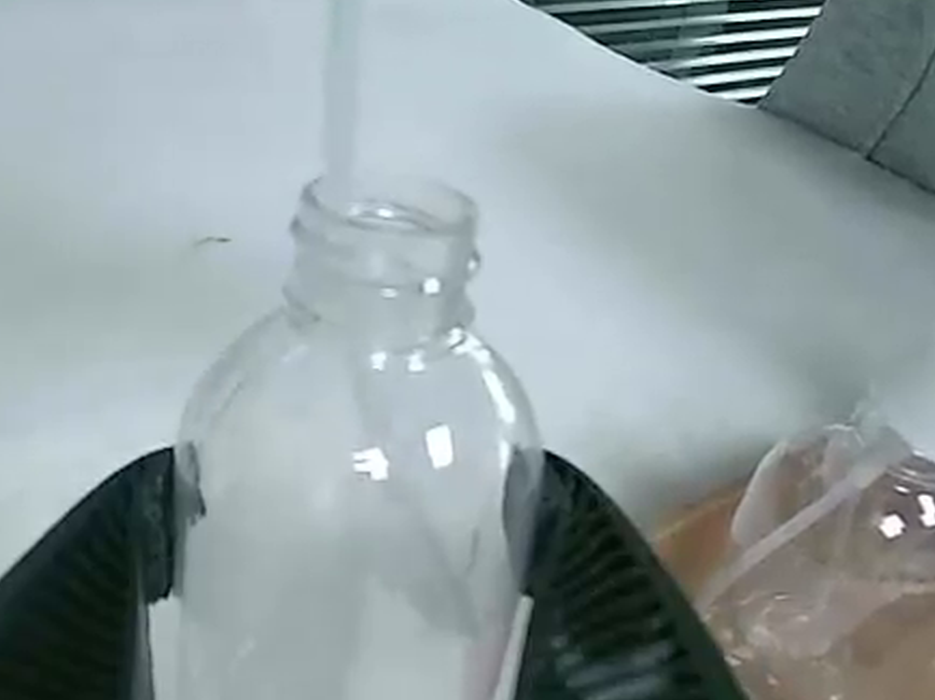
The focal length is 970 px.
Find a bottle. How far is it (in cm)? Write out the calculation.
Position in the image: (360, 446)
Edges: (182, 512), (533, 520)
Size in pixels = sqrt((533 - 182)^2 + (520 - 512)^2) = 351 px
True size ≈ 4.8 cm
Depth = focal length * true size / size in pixels = 970 * 4.8 / 351 = 13.3 cm
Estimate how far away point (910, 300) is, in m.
0.418
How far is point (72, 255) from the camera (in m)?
0.370
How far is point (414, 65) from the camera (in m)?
0.556
